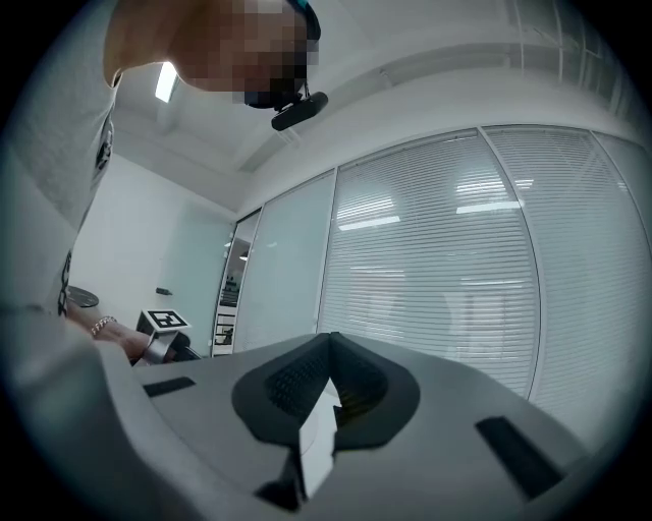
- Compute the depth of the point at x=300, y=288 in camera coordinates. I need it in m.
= 1.03
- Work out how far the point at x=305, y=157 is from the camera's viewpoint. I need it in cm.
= 151
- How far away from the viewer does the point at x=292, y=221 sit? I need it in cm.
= 129
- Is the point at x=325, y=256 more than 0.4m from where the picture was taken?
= Yep
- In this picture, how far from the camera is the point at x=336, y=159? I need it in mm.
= 1184
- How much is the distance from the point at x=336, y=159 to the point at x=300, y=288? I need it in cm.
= 110
